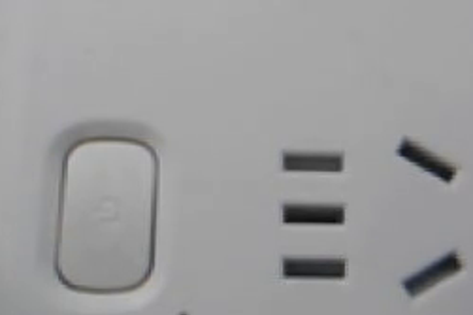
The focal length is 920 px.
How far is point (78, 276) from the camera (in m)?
0.10
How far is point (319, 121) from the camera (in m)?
0.11
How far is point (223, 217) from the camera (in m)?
0.10
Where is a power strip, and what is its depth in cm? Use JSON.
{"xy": [264, 291], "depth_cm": 10.1}
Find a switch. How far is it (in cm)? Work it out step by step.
Position in the image: (110, 189)
Edges: (102, 292), (111, 139)
Size in pixels = √((111 − 102)² + (292 − 139)²) = 153 px
Physical size ≈ 1.7 cm
Depth = focal length × physical size / size in pixels = 920 × 1.7 / 153 = 10.2 cm
